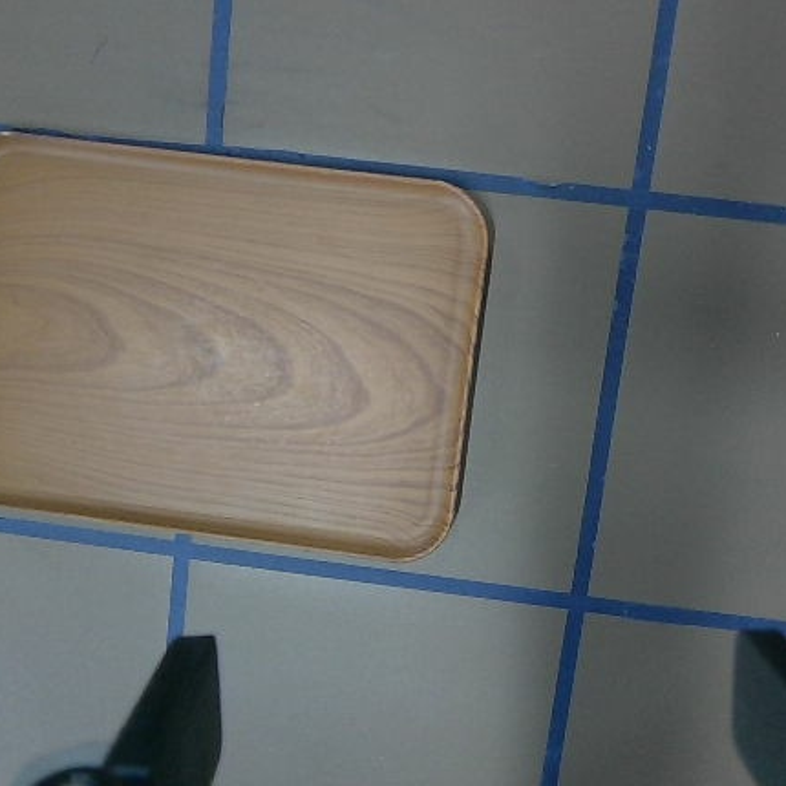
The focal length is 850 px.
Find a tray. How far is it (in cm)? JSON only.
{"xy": [203, 342], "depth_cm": 50.3}
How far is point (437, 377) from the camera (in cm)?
49.7
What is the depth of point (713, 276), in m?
0.481
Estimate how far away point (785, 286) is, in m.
0.479
